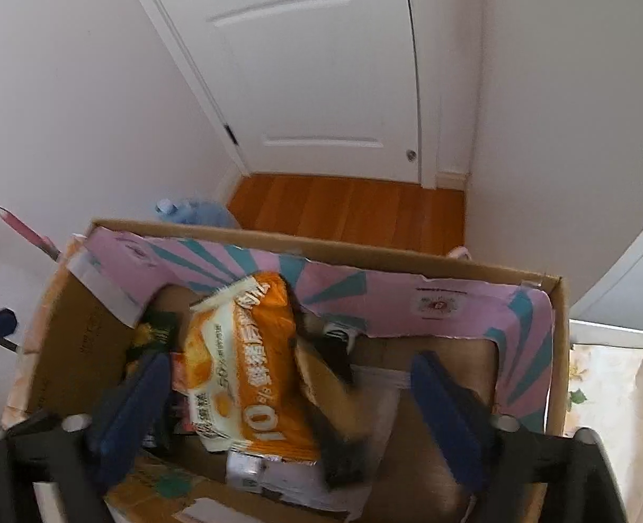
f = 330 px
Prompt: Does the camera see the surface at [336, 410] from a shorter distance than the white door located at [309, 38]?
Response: Yes.

